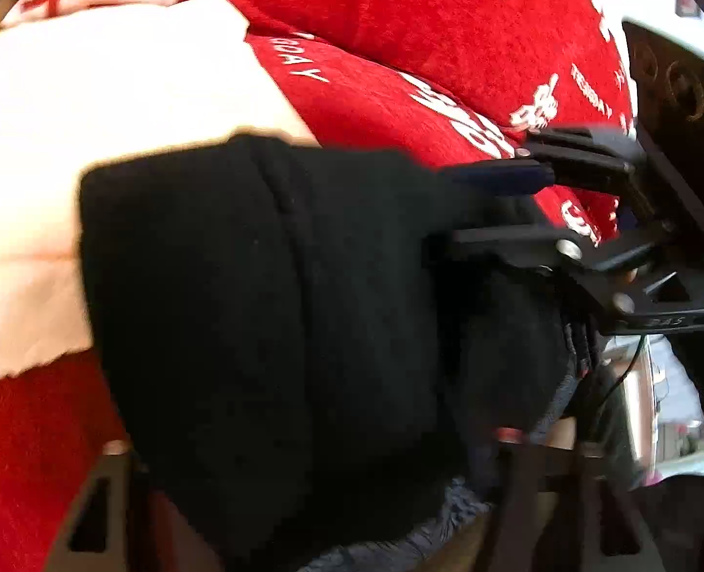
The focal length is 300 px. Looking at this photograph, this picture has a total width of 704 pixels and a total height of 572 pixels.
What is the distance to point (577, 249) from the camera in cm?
9.7

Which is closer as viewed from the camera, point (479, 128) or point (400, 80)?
point (400, 80)

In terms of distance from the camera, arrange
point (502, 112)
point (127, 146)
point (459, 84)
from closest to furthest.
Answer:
point (127, 146) → point (459, 84) → point (502, 112)

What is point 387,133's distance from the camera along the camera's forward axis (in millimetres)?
238

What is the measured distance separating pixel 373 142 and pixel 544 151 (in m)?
0.136

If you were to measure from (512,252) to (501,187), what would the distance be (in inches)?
1.70

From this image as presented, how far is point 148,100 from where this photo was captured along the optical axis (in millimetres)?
126

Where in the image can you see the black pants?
[273, 315]

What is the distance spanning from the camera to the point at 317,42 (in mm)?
300

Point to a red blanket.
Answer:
(424, 28)

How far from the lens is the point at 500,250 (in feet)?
0.355

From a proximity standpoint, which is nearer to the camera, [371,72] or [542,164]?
[542,164]

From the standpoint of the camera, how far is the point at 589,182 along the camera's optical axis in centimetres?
11.7

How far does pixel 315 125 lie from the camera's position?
0.198 metres

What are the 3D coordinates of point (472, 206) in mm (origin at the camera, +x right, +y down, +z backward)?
(58, -38, -133)

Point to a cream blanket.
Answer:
[84,126]

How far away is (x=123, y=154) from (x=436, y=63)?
46.6 cm

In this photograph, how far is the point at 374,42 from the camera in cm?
32.2

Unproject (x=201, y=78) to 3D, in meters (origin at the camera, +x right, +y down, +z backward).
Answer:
(-0.108, -0.151, -0.158)

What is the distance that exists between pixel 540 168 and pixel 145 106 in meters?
0.221
